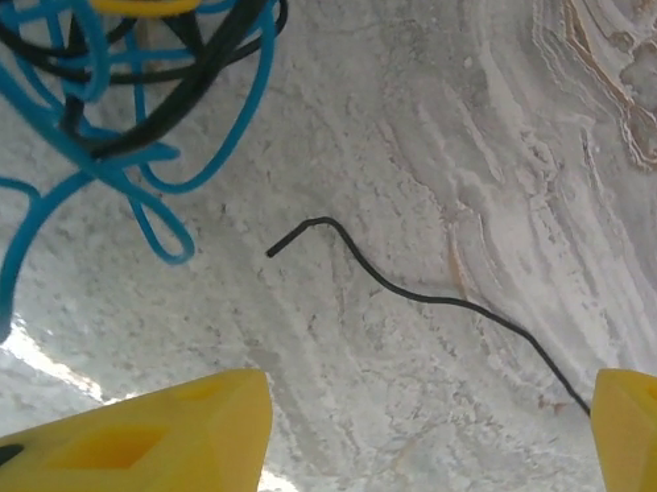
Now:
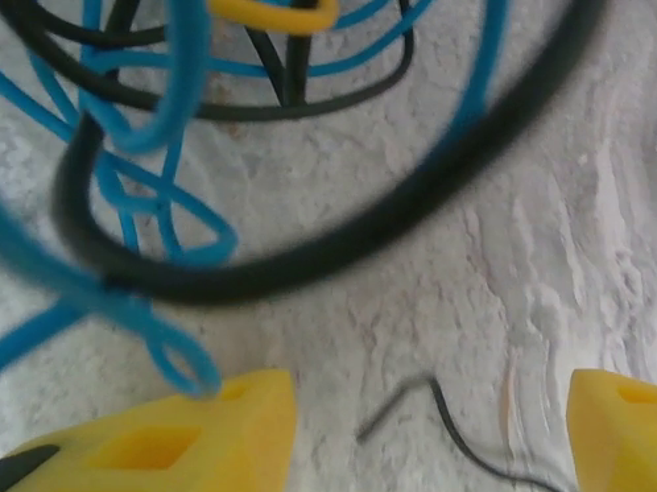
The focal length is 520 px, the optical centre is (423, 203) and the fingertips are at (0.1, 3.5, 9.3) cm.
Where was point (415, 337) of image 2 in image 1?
[365, 228]
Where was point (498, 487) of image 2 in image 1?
[467, 335]
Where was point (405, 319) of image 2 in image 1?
[353, 216]
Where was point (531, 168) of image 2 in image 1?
[424, 79]
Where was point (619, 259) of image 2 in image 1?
[524, 136]
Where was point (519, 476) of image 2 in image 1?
[483, 322]
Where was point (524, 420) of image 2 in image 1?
[475, 279]
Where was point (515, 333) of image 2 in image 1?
[447, 211]
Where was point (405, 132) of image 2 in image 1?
[312, 73]
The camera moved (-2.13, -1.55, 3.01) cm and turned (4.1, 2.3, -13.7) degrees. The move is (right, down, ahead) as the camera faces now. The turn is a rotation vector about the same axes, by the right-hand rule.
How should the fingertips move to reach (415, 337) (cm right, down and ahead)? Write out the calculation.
Match in image 1: (365, 228)
Lens distortion: small
With the camera's turn undone = (365, 228) rotated by (-4.1, -2.3, 13.7) degrees = (335, 248)
Shift in y = 248 - 337 = -89 px
Pixels from centre = 248 - 203 = 45 px
Depth = (focal length × move down - pixels from centre × move ahead) / shift = (520 × (-1.55) - 45 × 3.01) / (-89) = (-806 - 135.45) / (-89) = -941.45 / (-89) = 10.6 cm
Right of the camera = (x - centre x) × depth / focal length = (415 - 423) × 10.6 / 520 = -0.2 cm
Down from the camera = (y - centre y) × depth / focal length = (337 - 203) × 10.6 / 520 = 2.7 cm
Offset = (right, down, depth) - fingertips = (-0.2, 2.7, 10.6) - (0.1, 3.5, 9.3) = (-0.3, -0.8, 1.3) cm
Would closing now pinch that exact spot? no
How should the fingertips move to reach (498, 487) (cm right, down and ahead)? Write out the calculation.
Match in image 1: (467, 335)
Lens distortion: small
With the camera's turn undone = (467, 335) rotated by (-4.1, -2.3, 13.7) degrees = (409, 379)
Shift in y = 379 - 487 = -108 px
Pixels from centre = 379 - 203 = 176 px
Depth = (focal length × move down - pixels from centre × move ahead) / shift = (520 × (-1.55) - 176 × 3.01) / (-108) = (-806 - 529.76) / (-108) = -1335.76 / (-108) = 12.4 cm
Right of the camera = (x - centre x) × depth / focal length = (498 - 423) × 12.4 / 520 = 1.8 cm
Down from the camera = (y - centre y) × depth / focal length = (487 - 203) × 12.4 / 520 = 6.8 cm
Offset = (right, down, depth) - fingertips = (1.8, 6.8, 12.4) - (0.1, 3.5, 9.3) = (1.7, 3.3, 3.1) cm
Would closing now pinch that exact spot? no
